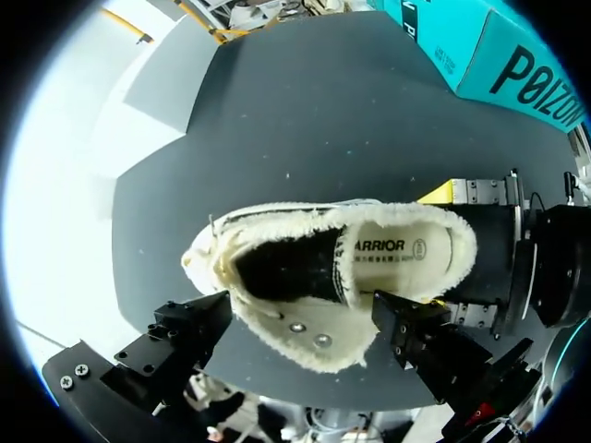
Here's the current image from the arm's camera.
Which is further into the scene, point [176, 191] or the insole seen at [392, 247]?
point [176, 191]
Point [163, 111] — depth in mm?
~209 mm
Point [177, 231] is how far from the camera in mm?
~250 mm
How far is point [170, 265] from where the picture was taken in mm?
~253 mm
Give the 3D distance separating point [433, 199] and the insole seen at [392, 247]. (Unit: mm)
~55 mm
